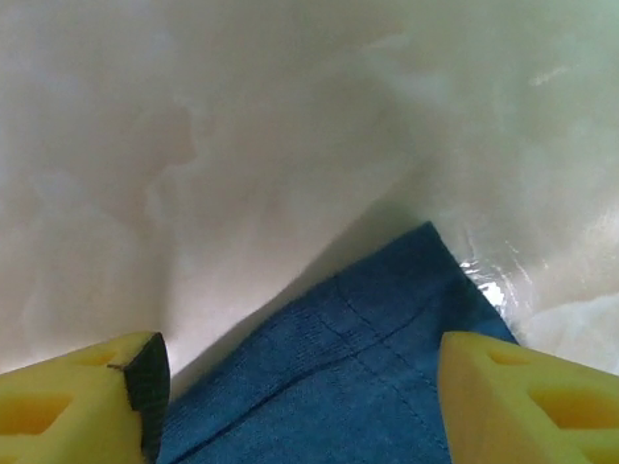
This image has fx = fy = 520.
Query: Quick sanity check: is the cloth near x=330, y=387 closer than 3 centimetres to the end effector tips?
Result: Yep.
